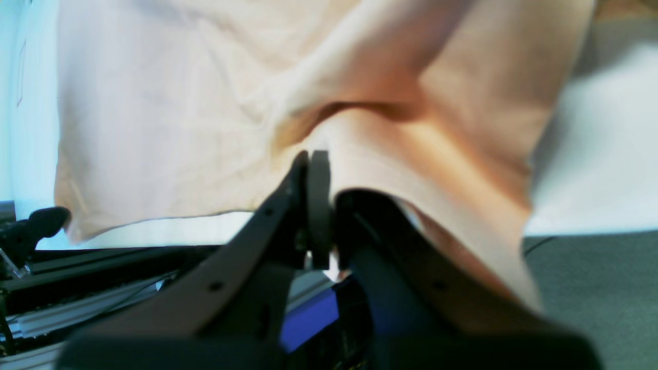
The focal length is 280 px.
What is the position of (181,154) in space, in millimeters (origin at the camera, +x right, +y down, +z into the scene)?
(-142, -30, 269)

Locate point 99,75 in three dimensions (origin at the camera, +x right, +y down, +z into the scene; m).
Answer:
(-0.271, -0.129, 0.328)

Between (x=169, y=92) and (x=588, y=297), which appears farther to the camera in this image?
(x=588, y=297)

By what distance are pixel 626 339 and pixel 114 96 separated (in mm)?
950

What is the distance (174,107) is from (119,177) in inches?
4.85

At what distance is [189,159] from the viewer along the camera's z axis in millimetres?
264

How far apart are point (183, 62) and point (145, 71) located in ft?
0.201

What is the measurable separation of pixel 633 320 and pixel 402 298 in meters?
0.781

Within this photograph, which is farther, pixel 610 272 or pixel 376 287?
pixel 610 272

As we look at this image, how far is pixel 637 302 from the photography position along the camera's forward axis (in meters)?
0.533

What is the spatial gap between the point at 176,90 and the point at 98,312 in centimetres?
119.9

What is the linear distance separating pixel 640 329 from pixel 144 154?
887 mm

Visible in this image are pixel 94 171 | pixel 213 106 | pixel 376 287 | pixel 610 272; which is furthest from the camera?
pixel 610 272

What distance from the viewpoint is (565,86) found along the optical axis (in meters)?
0.131

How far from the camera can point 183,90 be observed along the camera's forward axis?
262 millimetres

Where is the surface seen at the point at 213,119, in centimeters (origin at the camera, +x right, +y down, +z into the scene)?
(-10.2, -5.7, 24.6)

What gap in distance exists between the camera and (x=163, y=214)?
0.288m

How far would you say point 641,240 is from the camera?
527mm

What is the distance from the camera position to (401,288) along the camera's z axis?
0.210 feet

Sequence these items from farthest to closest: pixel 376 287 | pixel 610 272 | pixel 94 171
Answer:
pixel 610 272, pixel 94 171, pixel 376 287

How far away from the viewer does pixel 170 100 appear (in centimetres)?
27.3

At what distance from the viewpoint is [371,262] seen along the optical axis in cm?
8.0

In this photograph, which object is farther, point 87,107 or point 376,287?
point 87,107
